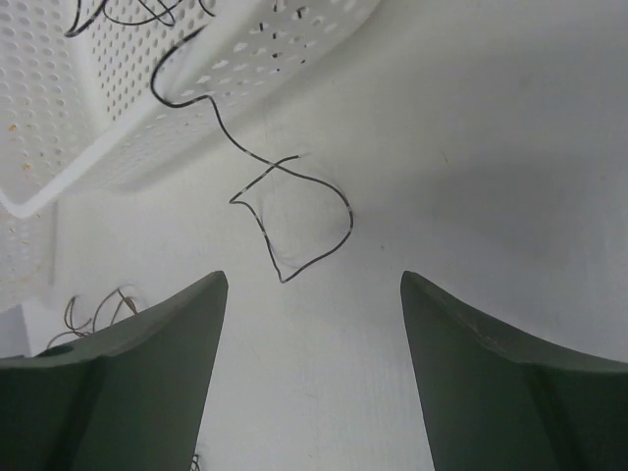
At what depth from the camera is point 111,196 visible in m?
0.358

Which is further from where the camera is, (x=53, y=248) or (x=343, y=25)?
(x=53, y=248)

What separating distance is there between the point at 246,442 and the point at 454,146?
0.820ft

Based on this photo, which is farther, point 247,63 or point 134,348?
point 247,63

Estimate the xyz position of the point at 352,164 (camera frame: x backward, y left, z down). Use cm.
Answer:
(-19.4, -1.9, -3.9)

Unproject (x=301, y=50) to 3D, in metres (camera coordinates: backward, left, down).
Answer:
(-0.168, 0.006, -0.084)

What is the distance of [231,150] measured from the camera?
0.814ft

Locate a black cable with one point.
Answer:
(295, 211)

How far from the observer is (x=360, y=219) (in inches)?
7.72

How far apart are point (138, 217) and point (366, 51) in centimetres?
24.5

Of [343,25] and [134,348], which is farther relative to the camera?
[343,25]

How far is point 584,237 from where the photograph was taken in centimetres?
13.9

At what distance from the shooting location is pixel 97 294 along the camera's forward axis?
409mm

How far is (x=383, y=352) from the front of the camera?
0.653ft

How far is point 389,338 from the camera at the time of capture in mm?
195

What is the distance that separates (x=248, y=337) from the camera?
0.865 ft

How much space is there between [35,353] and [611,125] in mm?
738

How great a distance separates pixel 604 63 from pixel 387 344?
146 millimetres
